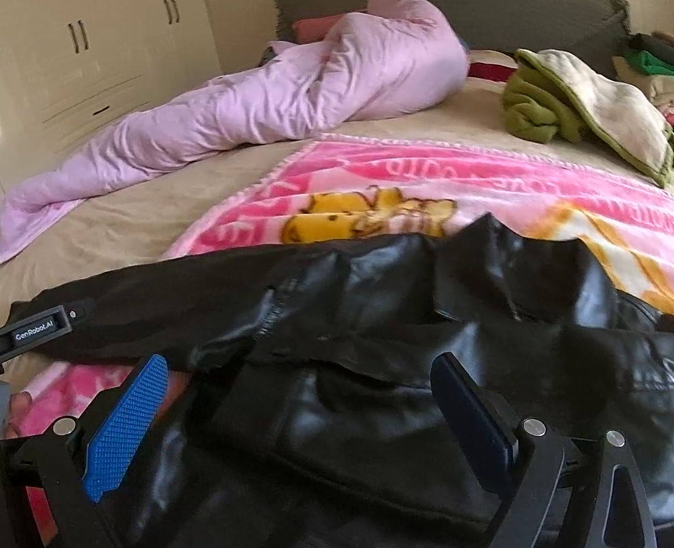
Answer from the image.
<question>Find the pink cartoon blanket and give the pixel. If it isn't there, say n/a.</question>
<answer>[409, 178]</answer>
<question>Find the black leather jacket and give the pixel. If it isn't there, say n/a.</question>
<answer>[409, 342]</answer>
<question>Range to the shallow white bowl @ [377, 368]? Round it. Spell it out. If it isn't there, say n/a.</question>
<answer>n/a</answer>
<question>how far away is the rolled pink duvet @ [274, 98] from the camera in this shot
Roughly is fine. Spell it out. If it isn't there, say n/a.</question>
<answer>six hundred sixty-one millimetres</answer>
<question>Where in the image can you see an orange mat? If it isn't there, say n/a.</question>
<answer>n/a</answer>
